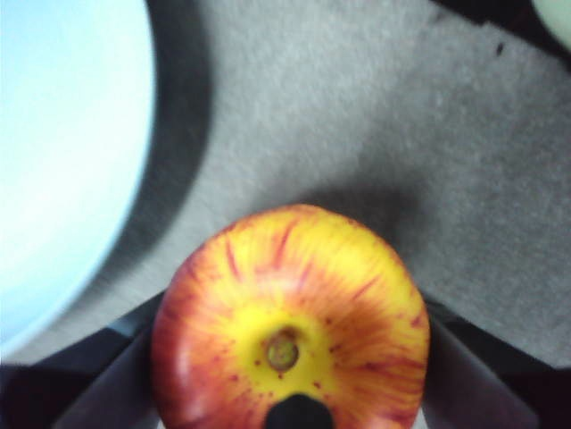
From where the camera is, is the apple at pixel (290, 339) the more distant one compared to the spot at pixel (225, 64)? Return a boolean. False
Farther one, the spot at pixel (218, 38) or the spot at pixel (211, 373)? spot at pixel (218, 38)
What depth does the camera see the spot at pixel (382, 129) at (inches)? 5.9
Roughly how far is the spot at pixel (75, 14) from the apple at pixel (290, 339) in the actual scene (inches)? 5.6
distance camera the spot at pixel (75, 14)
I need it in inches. 5.9
